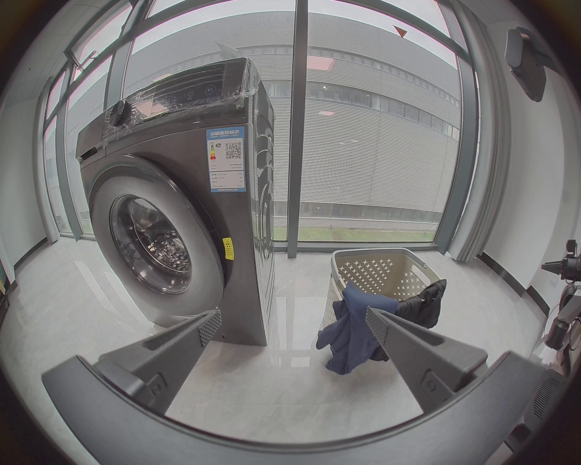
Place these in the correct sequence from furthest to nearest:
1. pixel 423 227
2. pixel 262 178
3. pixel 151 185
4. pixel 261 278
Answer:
pixel 423 227 > pixel 261 278 > pixel 262 178 > pixel 151 185

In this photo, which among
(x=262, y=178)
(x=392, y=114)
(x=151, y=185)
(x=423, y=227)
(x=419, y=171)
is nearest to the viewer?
(x=151, y=185)

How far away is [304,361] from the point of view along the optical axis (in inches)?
19.25

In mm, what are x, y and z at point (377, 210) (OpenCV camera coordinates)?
(669, -171, 1116)

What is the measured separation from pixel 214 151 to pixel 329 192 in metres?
0.924

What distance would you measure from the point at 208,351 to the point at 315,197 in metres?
1.044

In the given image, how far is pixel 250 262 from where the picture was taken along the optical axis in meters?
0.333

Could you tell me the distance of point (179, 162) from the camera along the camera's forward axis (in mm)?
234

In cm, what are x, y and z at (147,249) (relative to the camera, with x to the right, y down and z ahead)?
(-49.1, 5.8, 42.6)

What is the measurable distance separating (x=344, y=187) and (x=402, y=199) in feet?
1.687

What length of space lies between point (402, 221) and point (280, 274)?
1.090 meters

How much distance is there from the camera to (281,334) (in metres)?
0.592

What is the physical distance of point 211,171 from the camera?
0.244 metres

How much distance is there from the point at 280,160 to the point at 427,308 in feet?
3.195

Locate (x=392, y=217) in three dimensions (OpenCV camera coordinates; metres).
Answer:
(0.834, -0.122, 1.145)

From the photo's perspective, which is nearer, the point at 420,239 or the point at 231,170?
the point at 231,170

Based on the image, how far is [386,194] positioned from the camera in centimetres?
106.2

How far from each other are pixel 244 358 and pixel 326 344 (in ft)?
1.027

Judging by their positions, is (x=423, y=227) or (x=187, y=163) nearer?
(x=187, y=163)

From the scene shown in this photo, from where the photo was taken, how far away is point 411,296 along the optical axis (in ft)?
1.704

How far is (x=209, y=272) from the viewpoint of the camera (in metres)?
0.301

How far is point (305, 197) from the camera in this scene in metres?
1.068

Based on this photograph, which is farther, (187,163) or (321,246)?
(321,246)
